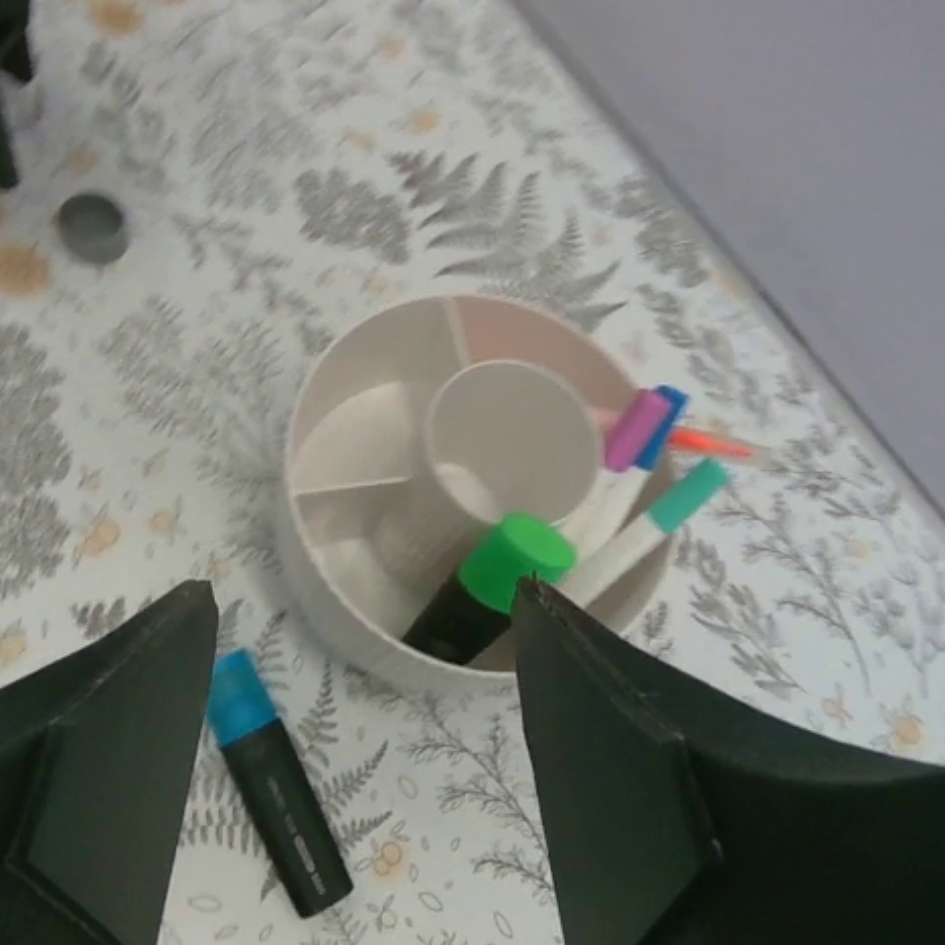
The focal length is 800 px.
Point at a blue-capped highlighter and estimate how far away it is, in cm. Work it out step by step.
Position in the image: (255, 743)
Edges: (242, 796), (302, 770)
Size in pixels = √((302 - 242)² + (796 - 770)²) = 65 px
Physical size ≈ 2.5 cm
Depth = focal length × physical size / size in pixels = 800 × 2.5 / 65 = 30.8 cm
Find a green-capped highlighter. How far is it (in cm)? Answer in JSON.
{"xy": [466, 616], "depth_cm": 27.1}
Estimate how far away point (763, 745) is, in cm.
7.2
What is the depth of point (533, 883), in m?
0.33
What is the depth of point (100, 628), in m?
0.33
